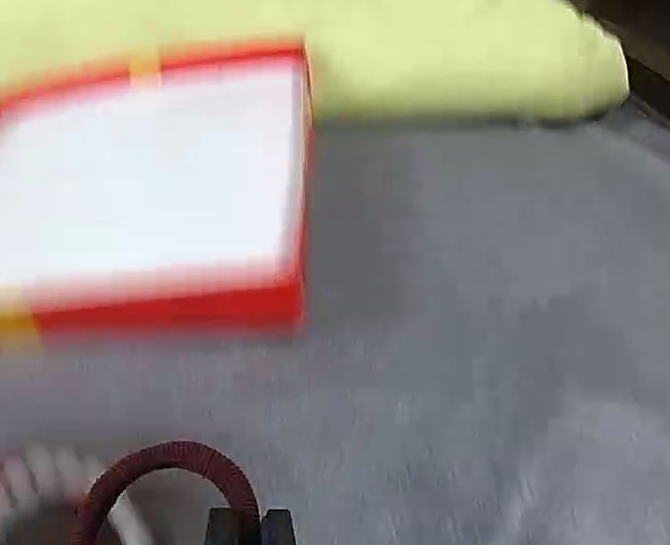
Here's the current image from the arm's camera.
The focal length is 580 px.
- Depth to point [94, 77], please. (Unit: inches) No need to be exact. Leave out the unit.
= 16
- hey which is further back, point [32, 21] or point [46, 280]
= point [32, 21]
- Tell me the distance from the viewpoint to point [491, 116]. (Unit: inches) No need to be exact. Leave out the unit.
= 18
- Could you check which is nearer to the camera, point [481, 443] or point [25, 127]?
= point [481, 443]
